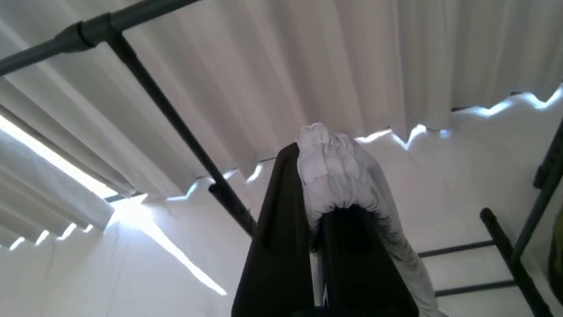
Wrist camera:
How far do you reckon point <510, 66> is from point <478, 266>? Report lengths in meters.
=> 0.84 m
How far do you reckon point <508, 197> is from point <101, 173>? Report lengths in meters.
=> 1.89 m
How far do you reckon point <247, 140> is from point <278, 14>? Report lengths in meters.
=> 0.67 m
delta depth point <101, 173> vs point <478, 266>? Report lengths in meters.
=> 0.55 m
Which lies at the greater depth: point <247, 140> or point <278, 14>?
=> point <247, 140>
